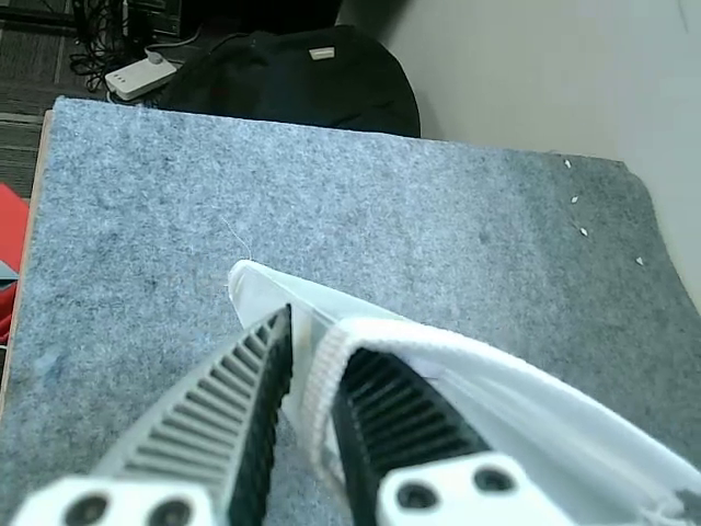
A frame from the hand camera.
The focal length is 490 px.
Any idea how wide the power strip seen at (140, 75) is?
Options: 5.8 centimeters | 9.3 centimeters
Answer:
9.3 centimeters
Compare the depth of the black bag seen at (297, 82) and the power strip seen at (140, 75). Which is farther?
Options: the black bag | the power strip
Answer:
the power strip
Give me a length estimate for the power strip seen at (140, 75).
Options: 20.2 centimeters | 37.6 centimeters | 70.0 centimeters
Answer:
20.2 centimeters
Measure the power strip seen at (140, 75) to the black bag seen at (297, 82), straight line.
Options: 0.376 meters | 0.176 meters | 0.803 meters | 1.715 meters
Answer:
0.803 meters
